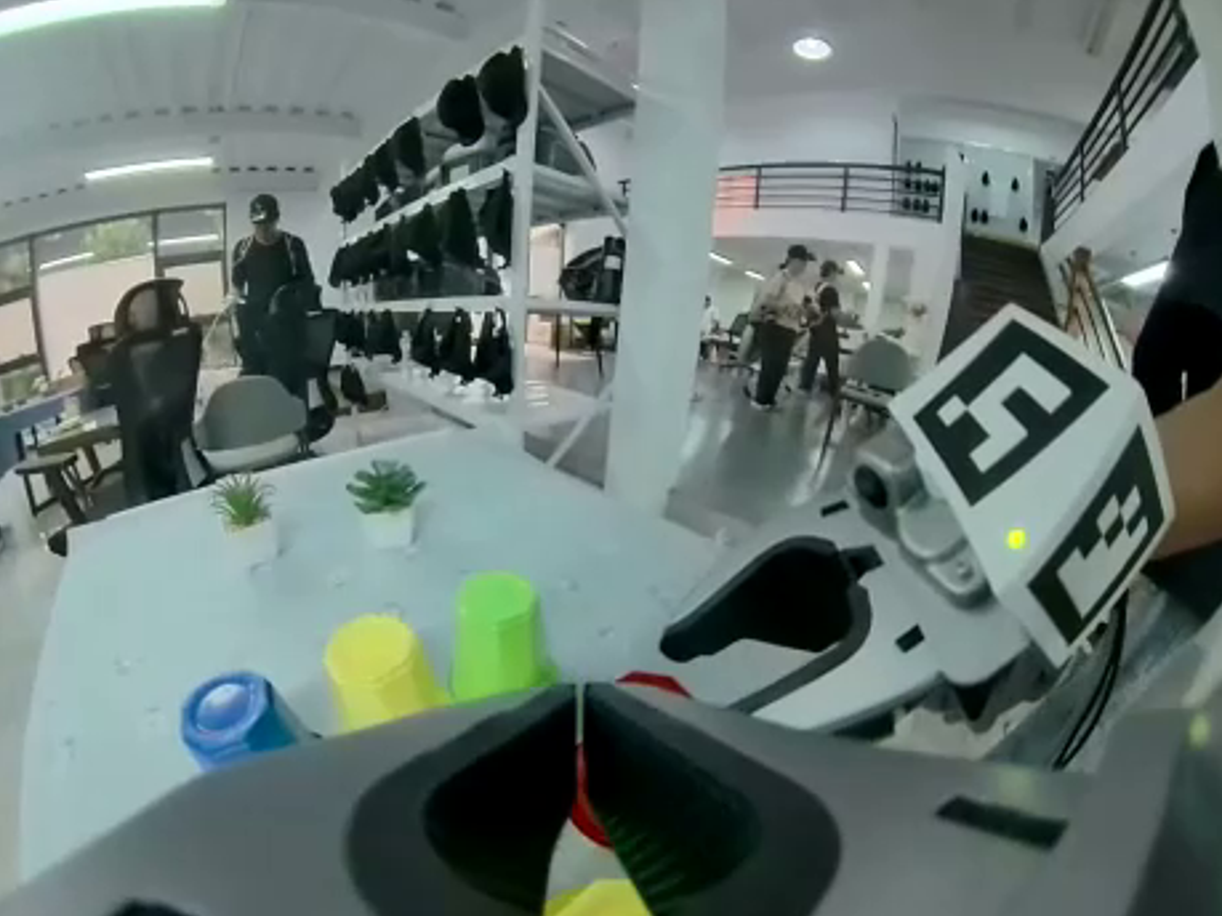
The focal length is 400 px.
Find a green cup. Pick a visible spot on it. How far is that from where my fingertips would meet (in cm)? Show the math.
Where the fingertips would meet: at (601, 676), depth ≈ 11.0 cm
Green cup: at (499, 616), depth ≈ 21.2 cm
Ahead = object depth - fingertip depth = 21.2 - 11.0 = 10.2 cm
Right of the fingertips ≈ -4.9 cm
Down from the fingertips ≈ 1.5 cm
Total distance = √(ahead² + right² + down²) = √(10.2² + (-4.9)² + 1.5²) = 11.4 cm
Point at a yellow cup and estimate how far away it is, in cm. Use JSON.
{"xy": [374, 659], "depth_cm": 17.7}
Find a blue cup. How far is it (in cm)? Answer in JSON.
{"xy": [232, 720], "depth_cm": 12.9}
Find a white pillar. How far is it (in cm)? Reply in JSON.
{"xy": [674, 280], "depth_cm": 126.6}
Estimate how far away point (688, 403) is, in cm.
156.0
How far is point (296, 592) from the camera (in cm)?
31.6
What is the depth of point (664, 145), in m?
1.075
